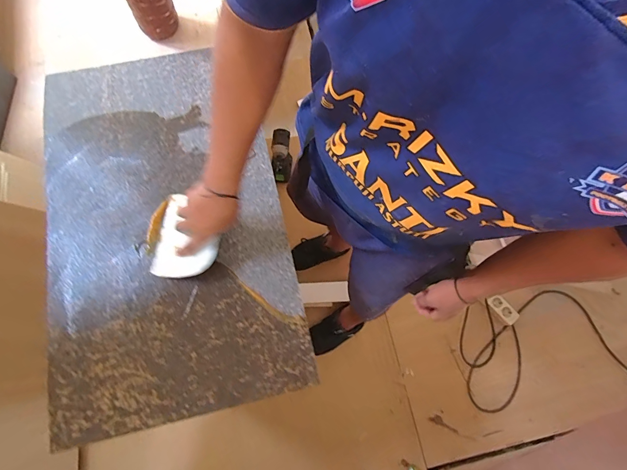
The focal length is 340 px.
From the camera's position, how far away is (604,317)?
1321 millimetres

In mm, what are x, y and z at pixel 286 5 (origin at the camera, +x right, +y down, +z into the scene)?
(-25, -208, 302)

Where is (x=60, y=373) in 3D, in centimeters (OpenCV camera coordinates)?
(-39.3, 21.4, 53.0)

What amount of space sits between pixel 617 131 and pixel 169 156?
63.3 cm

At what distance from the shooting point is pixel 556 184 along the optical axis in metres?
0.220

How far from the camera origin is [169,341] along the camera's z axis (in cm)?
55.5

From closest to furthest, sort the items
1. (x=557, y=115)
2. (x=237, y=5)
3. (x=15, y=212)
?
(x=557, y=115) < (x=237, y=5) < (x=15, y=212)

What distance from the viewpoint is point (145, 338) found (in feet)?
1.811

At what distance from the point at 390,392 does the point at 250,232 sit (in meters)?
0.911

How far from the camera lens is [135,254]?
1.933 ft

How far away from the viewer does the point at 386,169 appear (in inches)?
13.15

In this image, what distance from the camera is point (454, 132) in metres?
0.240

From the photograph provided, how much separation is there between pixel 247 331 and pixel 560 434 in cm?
121.5

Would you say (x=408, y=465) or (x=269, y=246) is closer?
(x=269, y=246)

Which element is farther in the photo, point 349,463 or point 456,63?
point 349,463

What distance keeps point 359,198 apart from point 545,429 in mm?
1252

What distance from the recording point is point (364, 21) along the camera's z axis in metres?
0.205

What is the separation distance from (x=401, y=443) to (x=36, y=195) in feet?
4.886

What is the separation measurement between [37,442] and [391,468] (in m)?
1.034

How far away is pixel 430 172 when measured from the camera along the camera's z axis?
0.289 m

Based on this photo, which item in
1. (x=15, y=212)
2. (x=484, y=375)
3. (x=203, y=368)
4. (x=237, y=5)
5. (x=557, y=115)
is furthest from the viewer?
(x=484, y=375)

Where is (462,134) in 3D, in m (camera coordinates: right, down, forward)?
(0.101, -0.069, 0.235)
